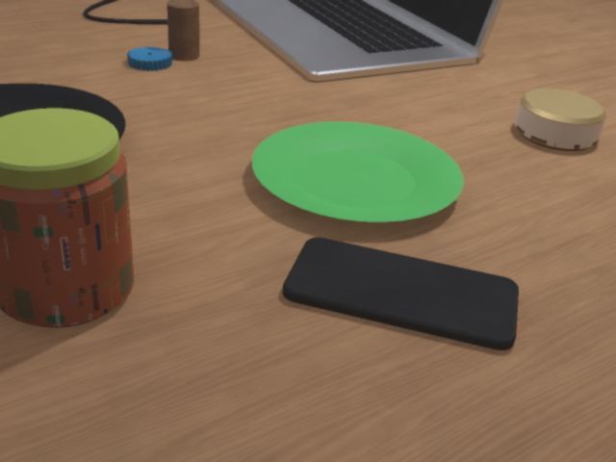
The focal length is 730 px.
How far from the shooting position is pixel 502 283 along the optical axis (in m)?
0.511

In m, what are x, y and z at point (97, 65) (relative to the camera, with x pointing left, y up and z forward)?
(0.237, 0.186, 0.822)

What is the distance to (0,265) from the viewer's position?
42.6 cm

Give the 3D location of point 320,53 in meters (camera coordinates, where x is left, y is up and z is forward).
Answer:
(-0.014, 0.213, 0.877)

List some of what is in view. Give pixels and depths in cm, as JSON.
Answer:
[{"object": "laptop", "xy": [368, 34], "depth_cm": 95.5}, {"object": "gear", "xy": [149, 59], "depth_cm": 82.0}, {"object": "phone", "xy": [405, 293], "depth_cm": 49.3}]

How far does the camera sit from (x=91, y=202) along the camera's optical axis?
0.410m

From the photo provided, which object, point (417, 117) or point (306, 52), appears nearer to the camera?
point (417, 117)

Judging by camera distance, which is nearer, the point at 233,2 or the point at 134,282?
the point at 134,282

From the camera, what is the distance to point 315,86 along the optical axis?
2.689ft

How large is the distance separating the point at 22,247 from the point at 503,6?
0.967m

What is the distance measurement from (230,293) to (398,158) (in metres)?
0.247

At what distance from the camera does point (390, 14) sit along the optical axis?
1.038 metres

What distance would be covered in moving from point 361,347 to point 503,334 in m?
0.092

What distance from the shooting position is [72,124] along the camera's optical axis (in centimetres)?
43.5

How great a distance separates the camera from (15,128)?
0.425m

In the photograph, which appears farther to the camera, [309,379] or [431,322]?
[431,322]

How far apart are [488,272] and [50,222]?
306mm

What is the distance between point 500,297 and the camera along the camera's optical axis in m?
0.496
